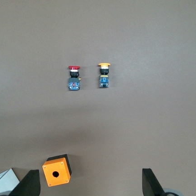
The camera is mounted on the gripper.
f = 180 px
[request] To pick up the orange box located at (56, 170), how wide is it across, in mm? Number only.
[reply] 81
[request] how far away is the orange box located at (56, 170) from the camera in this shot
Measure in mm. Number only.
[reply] 578
